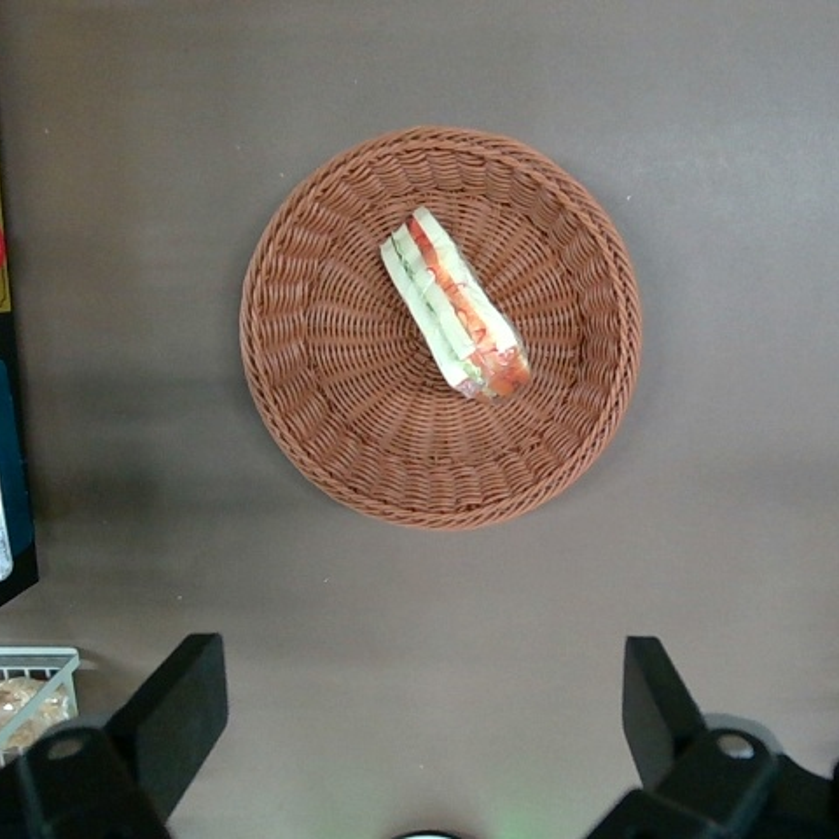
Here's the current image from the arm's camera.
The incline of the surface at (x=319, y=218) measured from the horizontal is 58 degrees.
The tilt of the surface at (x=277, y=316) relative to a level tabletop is 56 degrees.
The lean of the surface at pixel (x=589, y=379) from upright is 31 degrees.
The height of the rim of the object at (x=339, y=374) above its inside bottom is 4.6 centimetres.
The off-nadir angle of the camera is 15 degrees.
